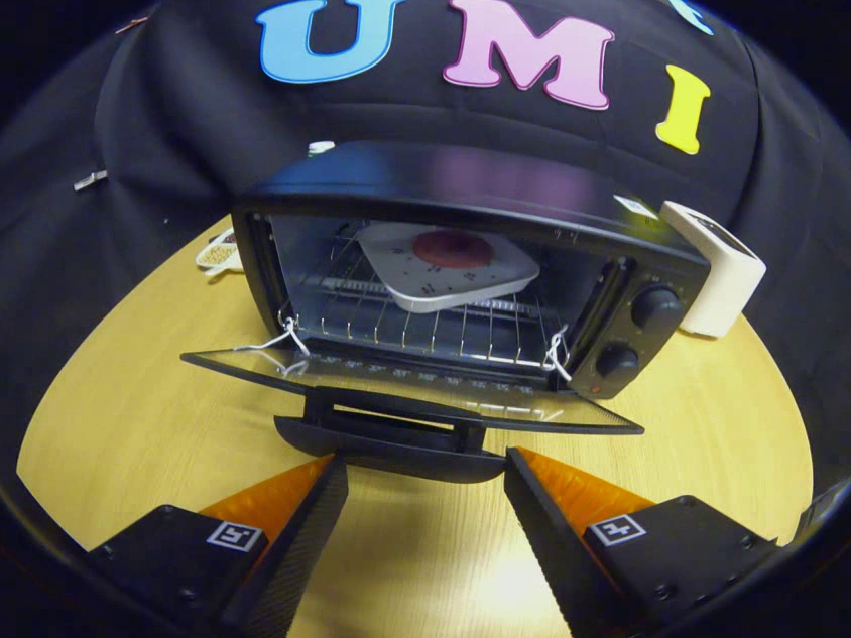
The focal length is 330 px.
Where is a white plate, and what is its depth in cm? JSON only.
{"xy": [450, 278], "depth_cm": 32.0}
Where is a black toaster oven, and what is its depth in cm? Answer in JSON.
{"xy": [480, 189], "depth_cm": 19.5}
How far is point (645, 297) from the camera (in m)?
0.191
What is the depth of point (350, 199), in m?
0.178
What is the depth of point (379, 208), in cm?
17.9
